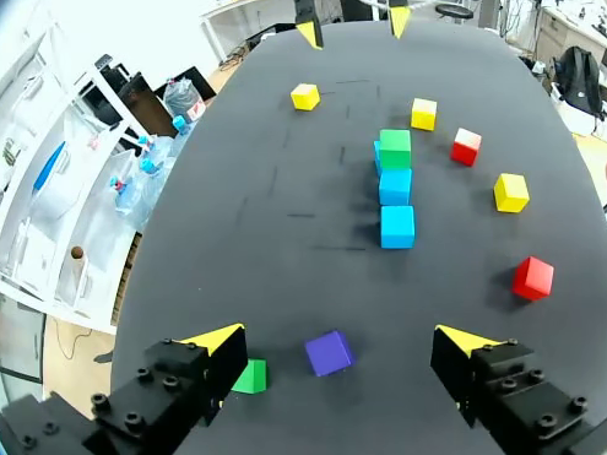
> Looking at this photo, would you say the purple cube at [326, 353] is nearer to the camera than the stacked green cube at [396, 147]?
yep
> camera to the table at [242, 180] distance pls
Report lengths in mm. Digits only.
340
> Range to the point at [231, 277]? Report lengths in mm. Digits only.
276
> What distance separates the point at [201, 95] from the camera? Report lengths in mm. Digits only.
1895
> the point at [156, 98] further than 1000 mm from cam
yep
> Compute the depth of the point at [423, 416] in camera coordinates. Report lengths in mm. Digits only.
159
